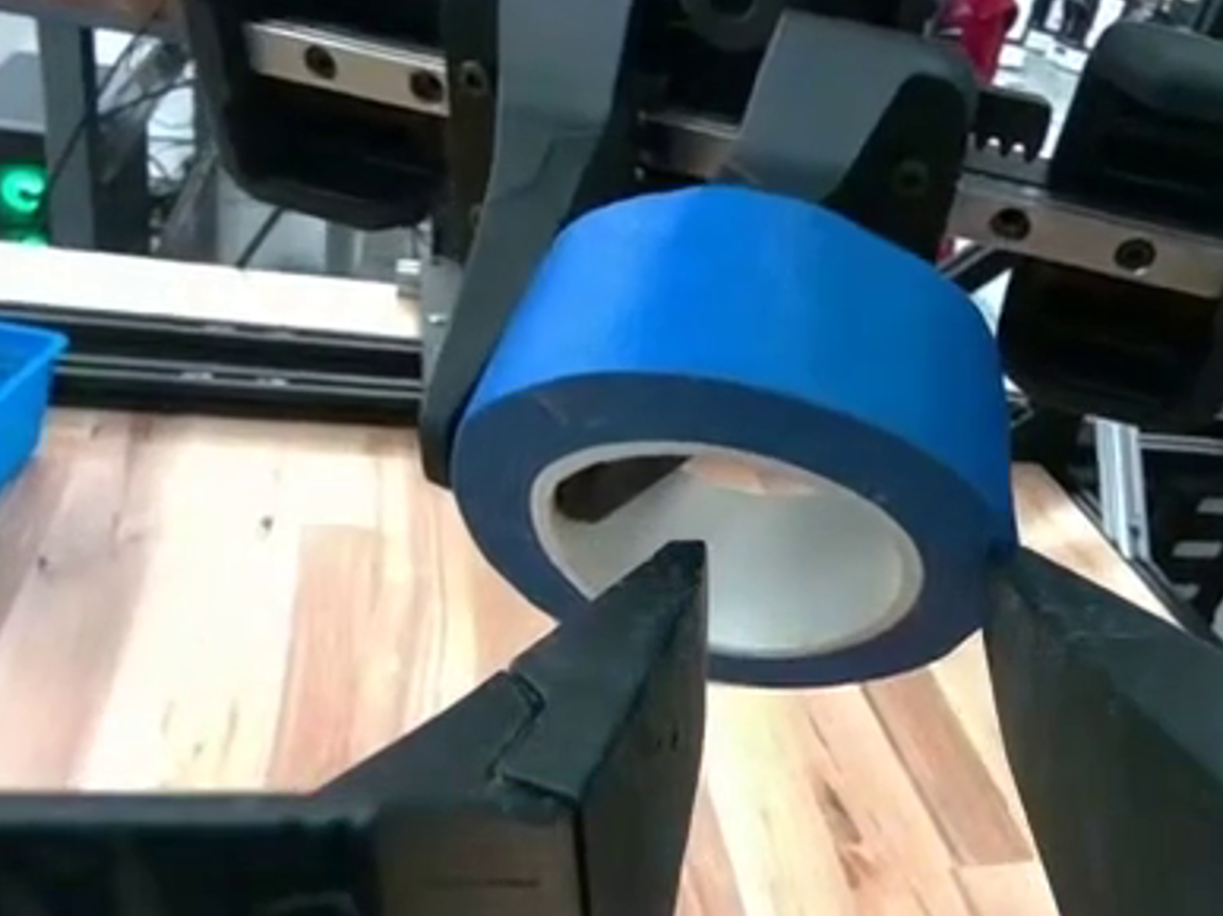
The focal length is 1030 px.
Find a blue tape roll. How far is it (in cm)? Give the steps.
Location: (731, 330)
Opposite edges: (503, 342), (1014, 536)
Apparent size = sqrt((1014 - 503)^2 + (536 - 342)^2) = 547 px
True size ≈ 5.5 cm
Distance from the camera = focal length * true size / apparent size = 1030 * 5.5 / 547 = 10.4 cm
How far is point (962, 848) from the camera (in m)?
0.42
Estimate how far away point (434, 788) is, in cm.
5.9
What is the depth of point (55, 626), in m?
0.40
